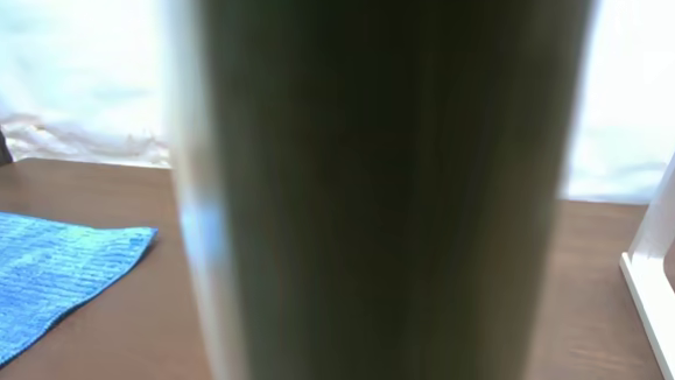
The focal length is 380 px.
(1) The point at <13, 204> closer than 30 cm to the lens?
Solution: no
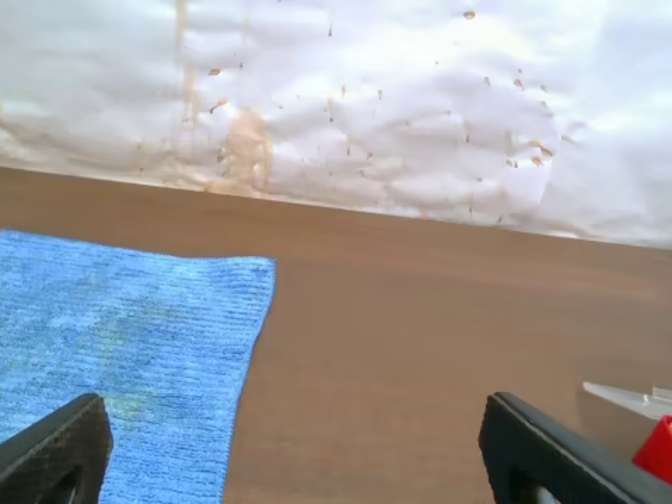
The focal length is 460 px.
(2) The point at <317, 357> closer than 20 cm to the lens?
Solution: no
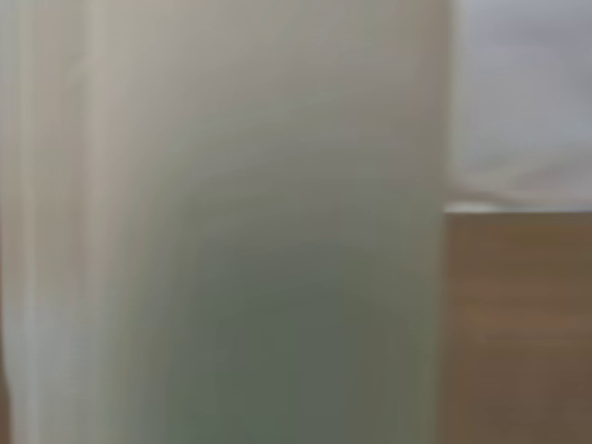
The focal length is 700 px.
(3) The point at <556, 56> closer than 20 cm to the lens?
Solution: no
